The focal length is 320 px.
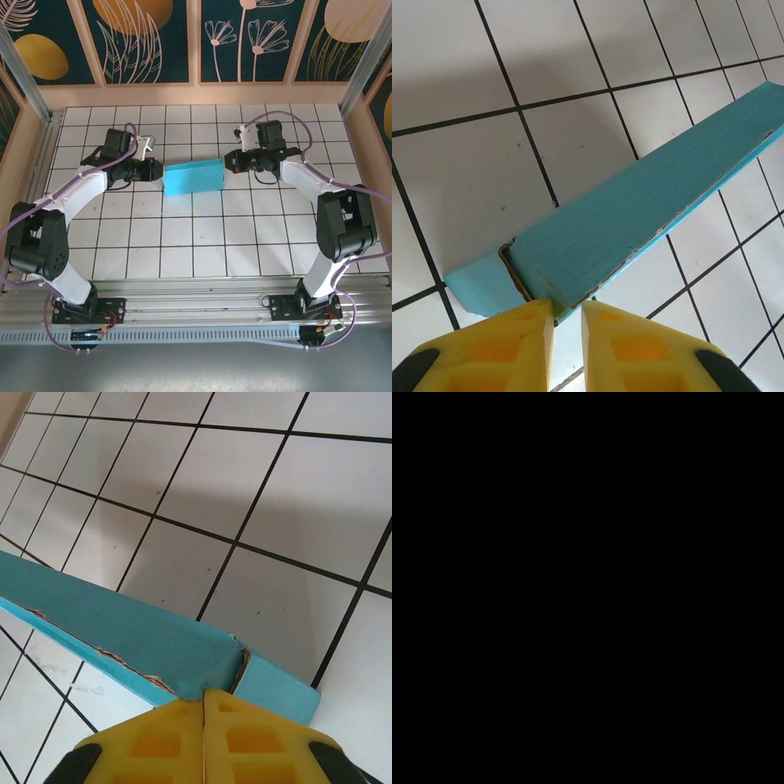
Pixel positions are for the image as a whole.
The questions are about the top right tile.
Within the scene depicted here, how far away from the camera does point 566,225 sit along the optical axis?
0.11m

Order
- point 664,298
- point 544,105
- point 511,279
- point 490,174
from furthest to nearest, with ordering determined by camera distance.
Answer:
1. point 664,298
2. point 544,105
3. point 490,174
4. point 511,279

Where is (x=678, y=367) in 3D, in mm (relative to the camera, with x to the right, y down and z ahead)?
(16, 31, 59)

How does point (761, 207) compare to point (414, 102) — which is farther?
point (761, 207)

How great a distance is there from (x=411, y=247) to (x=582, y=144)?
0.15 meters

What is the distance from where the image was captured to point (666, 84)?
0.35m

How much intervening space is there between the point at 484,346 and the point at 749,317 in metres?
0.36

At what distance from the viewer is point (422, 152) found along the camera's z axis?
20.3 cm

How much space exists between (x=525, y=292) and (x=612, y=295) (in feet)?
0.56

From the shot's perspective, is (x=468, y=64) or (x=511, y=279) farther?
(x=468, y=64)

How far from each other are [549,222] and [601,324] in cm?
4.8

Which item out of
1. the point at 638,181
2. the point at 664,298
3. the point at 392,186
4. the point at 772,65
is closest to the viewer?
the point at 638,181

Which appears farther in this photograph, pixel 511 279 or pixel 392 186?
pixel 392 186

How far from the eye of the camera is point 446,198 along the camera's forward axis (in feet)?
0.68

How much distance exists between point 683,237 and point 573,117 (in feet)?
0.52

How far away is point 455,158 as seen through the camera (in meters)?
0.21

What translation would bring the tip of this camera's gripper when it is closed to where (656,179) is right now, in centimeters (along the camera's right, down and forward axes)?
(3.4, -4.1, 3.9)

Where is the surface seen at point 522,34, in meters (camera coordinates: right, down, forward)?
(-0.055, -0.134, 0.263)

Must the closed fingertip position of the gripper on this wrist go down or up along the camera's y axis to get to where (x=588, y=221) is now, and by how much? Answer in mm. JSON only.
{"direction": "up", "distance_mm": 26}

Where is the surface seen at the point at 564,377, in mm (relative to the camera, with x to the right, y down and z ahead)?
(-17, 130, 228)

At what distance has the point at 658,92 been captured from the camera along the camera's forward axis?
0.34 metres

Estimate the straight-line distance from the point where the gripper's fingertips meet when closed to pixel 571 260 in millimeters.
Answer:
16

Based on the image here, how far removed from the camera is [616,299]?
266 millimetres

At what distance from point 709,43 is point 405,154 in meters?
0.39

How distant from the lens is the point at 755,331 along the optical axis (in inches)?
14.09

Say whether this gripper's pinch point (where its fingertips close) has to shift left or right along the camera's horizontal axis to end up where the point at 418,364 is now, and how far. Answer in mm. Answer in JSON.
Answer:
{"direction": "left", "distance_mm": 25}

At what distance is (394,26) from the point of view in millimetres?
207
